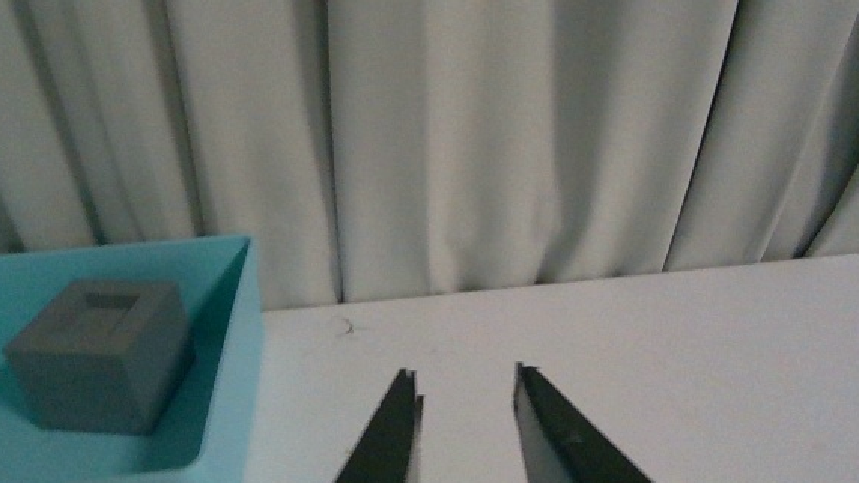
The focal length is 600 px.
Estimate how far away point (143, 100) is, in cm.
44.5
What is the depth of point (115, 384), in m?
0.42
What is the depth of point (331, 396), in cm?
49.1
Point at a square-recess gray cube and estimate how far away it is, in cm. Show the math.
Location: (100, 363)
Endpoints: (6, 354), (191, 359)
Span in pixels = √((191 - 6)² + (359 - 354)²) = 185 px
Real span ≈ 13.6 cm
Distance = focal length × real span / span in pixels = 600 × 13.6 / 185 = 44.1 cm
